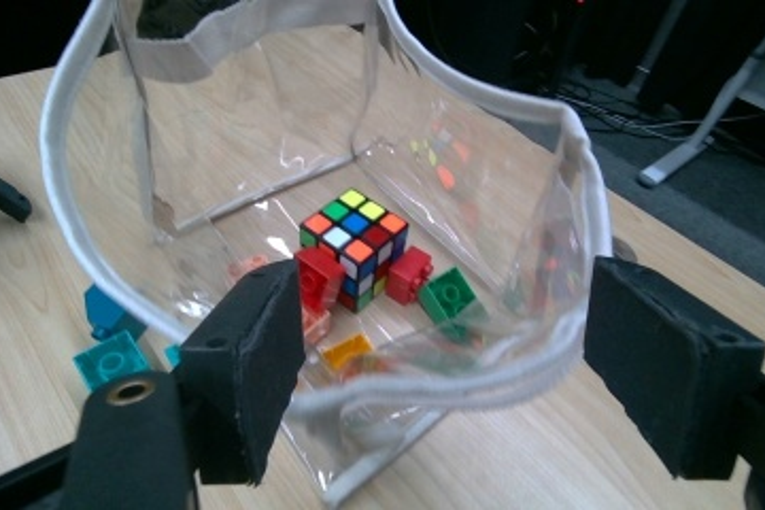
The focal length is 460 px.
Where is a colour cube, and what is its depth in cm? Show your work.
Location: (353, 247)
Endpoints: (331, 201), (386, 282)
Size in pixels = sqrt((386 - 331)**2 + (282 - 201)**2) = 98 px
Physical size ~ 7.1 cm
Distance from the camera = focal length * physical size / size in pixels = 460 * 7.1 / 98 = 33.3 cm
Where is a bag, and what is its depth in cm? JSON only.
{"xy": [307, 400], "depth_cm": 11.1}
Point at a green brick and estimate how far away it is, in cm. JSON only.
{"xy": [449, 296], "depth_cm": 33.9}
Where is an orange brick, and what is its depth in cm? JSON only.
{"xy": [347, 351], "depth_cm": 30.0}
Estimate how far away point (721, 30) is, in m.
1.692
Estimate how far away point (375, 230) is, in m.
0.324
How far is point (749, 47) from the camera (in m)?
1.652
